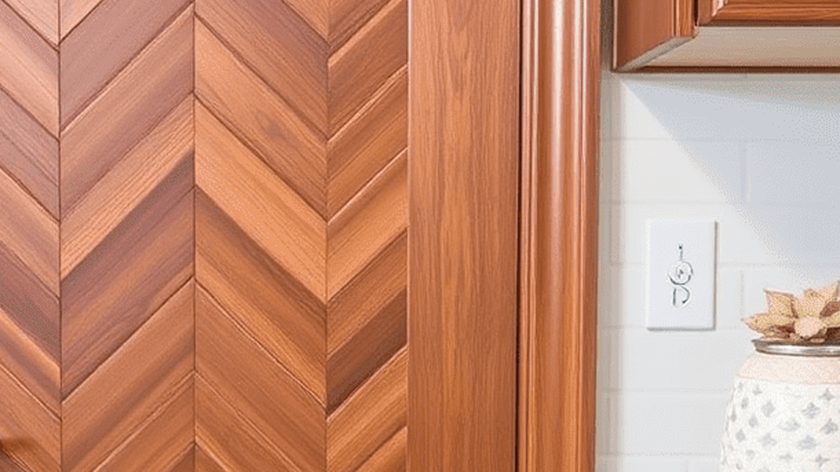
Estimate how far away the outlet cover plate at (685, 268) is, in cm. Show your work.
Edges: (681, 220), (681, 330)
Physical span ≈ 14.0 cm
Span in the image = 330 − 220 = 110 px
Focal length ≈ 1560 px
Distance = focal length × physical span ÷ span in the image = 1560 × 14.0 ÷ 110 = 198.5 cm
